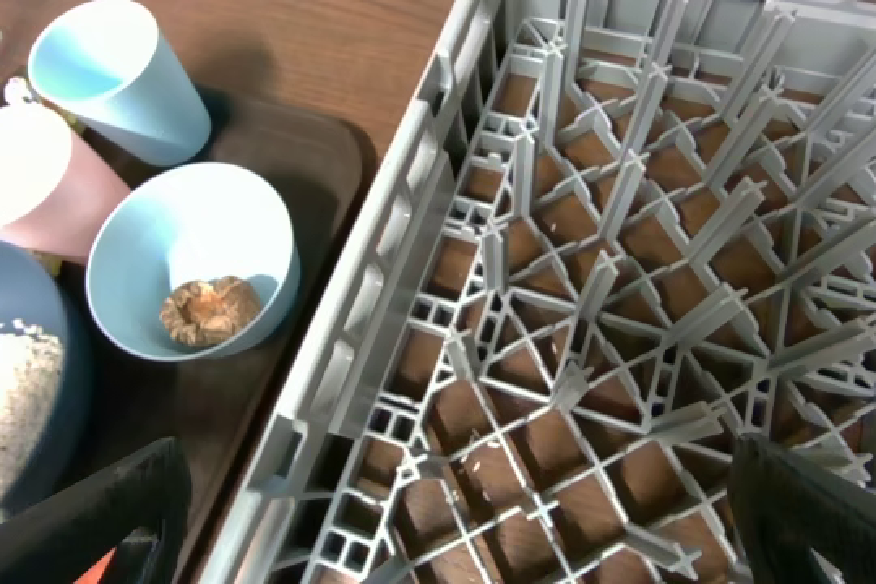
Question: Is the claim 'the pink cup at (36, 192) is not on the right side of the photo' correct?
Answer: yes

Question: Would you agree or disagree that, from the camera's view, the light blue cup at (104, 67) is not on the gripper's right?
Answer: agree

